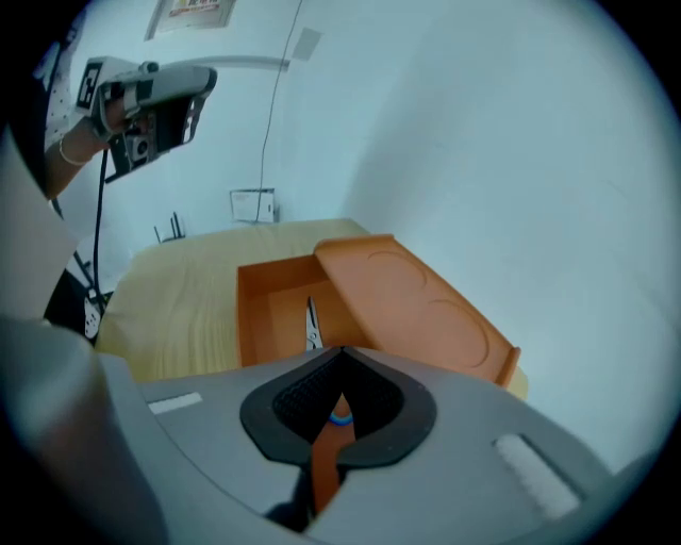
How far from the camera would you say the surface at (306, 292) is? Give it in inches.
It's about 9.1 inches away.
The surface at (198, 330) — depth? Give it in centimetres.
I'd say 15.3 centimetres.
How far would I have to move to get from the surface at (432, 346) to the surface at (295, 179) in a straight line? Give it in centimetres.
It's about 99.4 centimetres.
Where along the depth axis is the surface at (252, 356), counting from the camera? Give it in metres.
0.137 metres.
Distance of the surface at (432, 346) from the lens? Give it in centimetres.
Roughly 12.6 centimetres from the viewpoint.
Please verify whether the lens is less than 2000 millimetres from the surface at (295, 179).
yes
